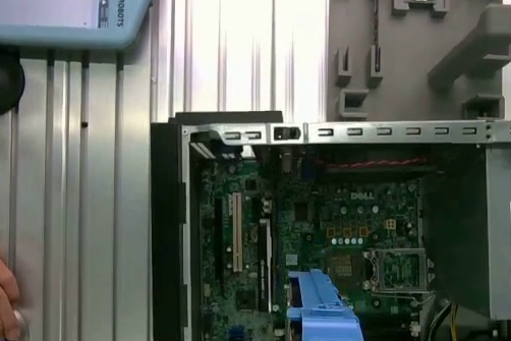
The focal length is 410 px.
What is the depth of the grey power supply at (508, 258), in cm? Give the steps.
Physical size ≈ 13.7 cm
Edges: (508, 146), (508, 319)
Apparent size = 319 − 146 = 173 px
Distance = focal length × physical size / apparent size = 410 × 13.7 / 173 = 32.5 cm
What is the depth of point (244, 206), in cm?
44.9
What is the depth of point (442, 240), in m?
0.409
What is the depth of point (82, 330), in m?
0.462
